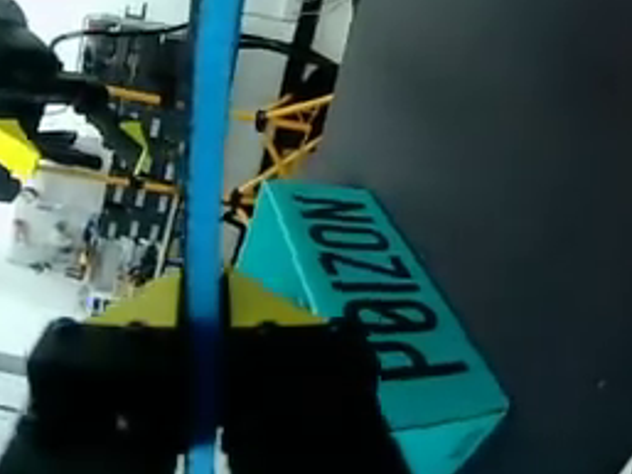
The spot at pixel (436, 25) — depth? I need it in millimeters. ~607 mm
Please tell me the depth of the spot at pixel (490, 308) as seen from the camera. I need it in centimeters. ~48.6 cm
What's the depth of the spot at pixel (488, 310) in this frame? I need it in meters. ~0.488 m
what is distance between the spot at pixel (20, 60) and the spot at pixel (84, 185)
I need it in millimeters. ~2871 mm
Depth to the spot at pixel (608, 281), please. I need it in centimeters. ~35.9 cm
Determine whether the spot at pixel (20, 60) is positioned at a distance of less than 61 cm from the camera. yes
